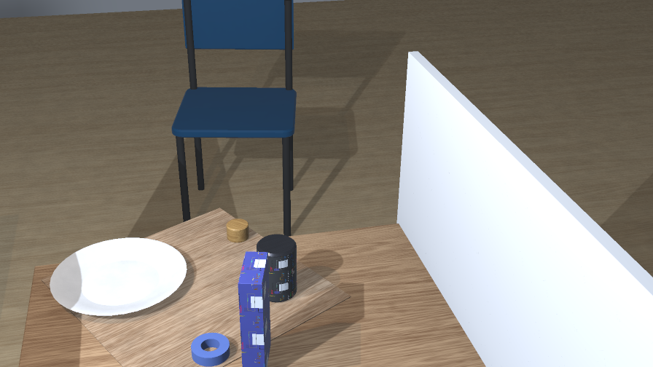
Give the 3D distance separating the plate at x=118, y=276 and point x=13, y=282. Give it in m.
1.37 m
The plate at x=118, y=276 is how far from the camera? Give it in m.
1.49 m
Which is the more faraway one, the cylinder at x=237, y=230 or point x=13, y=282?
Point x=13, y=282
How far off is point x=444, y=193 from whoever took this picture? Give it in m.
1.40 m
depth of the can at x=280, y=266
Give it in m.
1.39 m
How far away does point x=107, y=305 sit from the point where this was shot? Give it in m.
1.41 m
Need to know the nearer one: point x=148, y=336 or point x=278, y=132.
Point x=148, y=336
